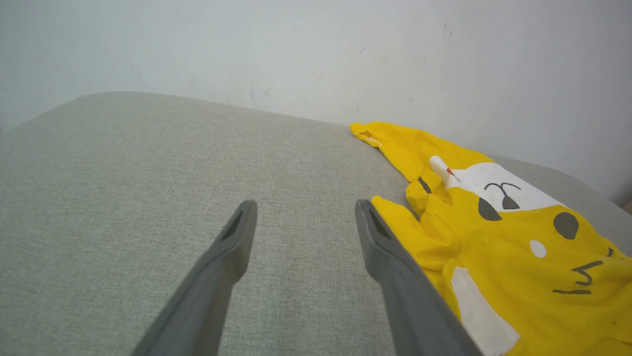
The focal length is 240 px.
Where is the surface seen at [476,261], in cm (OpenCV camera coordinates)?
(14.1, 7.7, 20.9)

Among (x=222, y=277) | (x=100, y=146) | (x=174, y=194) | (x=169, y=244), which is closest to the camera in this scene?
(x=222, y=277)

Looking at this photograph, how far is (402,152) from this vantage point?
0.35m

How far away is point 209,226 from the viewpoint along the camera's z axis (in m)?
0.21

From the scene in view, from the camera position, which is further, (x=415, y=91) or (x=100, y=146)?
(x=415, y=91)

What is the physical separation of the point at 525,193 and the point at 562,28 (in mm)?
506

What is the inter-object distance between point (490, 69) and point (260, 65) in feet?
1.77

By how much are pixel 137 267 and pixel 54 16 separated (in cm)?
66.9

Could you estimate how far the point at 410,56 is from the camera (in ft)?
1.80

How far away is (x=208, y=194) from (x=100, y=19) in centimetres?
55.9

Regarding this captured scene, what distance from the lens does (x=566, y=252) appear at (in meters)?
0.23

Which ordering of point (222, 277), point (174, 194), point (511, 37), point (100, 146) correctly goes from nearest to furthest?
point (222, 277) < point (174, 194) < point (100, 146) < point (511, 37)

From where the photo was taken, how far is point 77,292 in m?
0.15

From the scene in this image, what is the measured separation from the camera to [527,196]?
0.963 feet

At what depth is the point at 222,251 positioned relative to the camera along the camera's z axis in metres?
0.08

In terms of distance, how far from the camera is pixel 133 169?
245 mm

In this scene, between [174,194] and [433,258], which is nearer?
[433,258]

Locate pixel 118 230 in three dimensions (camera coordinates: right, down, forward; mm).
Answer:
(-155, 46, 191)

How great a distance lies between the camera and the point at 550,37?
1.715ft

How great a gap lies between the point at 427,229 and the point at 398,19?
1.559 feet

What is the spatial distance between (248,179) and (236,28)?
0.41m

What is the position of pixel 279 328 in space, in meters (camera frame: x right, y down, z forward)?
(-0.023, 0.104, 0.163)

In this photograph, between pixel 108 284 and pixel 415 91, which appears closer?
pixel 108 284
